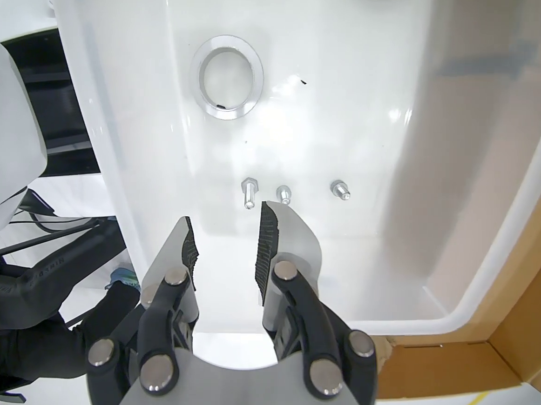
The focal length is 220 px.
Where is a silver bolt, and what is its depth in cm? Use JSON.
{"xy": [250, 184], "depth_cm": 19.3}
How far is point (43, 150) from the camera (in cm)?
24.6
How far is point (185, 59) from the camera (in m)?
0.154
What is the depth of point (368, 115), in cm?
16.1
